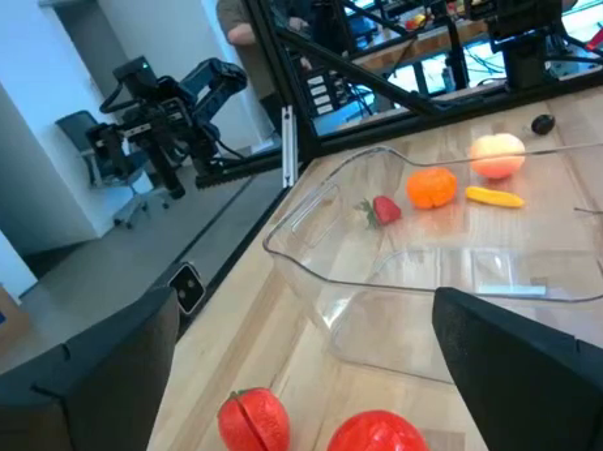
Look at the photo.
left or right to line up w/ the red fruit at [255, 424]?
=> Left
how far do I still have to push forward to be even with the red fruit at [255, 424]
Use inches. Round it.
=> Approximately 4 inches
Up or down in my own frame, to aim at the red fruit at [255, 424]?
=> Down
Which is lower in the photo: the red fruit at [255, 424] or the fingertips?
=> The red fruit at [255, 424]
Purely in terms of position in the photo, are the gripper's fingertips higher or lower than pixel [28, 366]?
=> Higher
